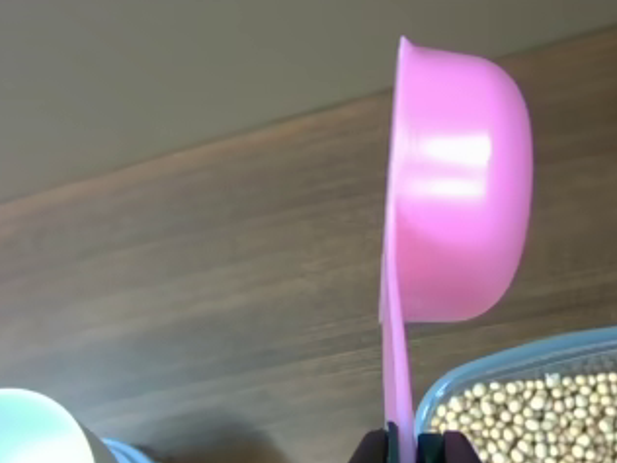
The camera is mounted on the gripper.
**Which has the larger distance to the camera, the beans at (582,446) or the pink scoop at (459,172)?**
beans

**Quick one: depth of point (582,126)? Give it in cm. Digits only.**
45.9

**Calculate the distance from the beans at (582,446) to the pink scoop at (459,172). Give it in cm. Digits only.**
25.4

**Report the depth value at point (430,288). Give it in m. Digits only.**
0.116

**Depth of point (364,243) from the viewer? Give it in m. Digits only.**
0.478

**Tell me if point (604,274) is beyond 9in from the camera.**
yes

